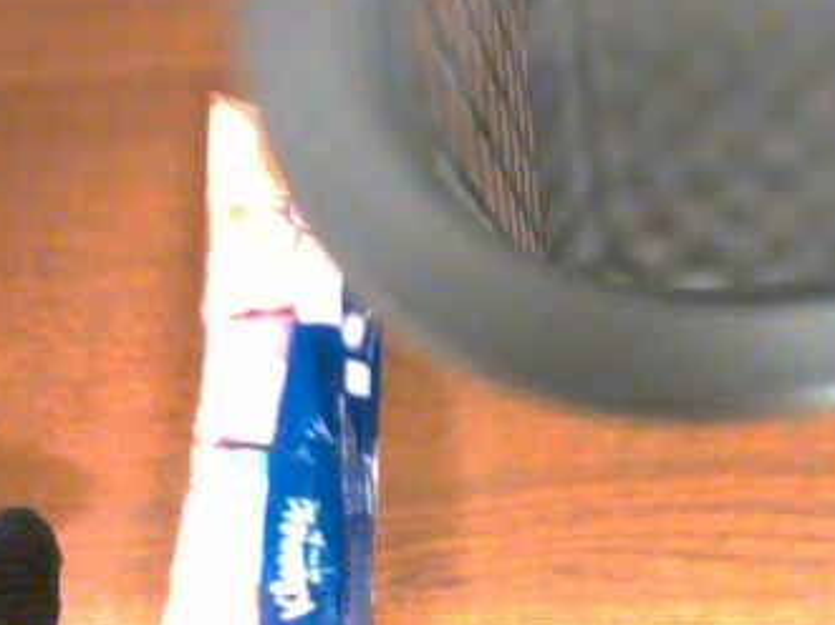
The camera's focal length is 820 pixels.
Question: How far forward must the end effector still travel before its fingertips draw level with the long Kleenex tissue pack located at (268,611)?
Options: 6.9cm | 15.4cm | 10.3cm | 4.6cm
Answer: 15.4cm

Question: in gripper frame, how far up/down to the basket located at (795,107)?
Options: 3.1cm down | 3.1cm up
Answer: 3.1cm down

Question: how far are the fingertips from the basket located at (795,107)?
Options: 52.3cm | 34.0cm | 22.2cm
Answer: 34.0cm

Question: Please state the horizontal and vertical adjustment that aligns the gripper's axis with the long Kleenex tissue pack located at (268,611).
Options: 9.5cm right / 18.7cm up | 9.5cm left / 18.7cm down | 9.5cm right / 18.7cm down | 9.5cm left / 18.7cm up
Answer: 9.5cm left / 18.7cm down

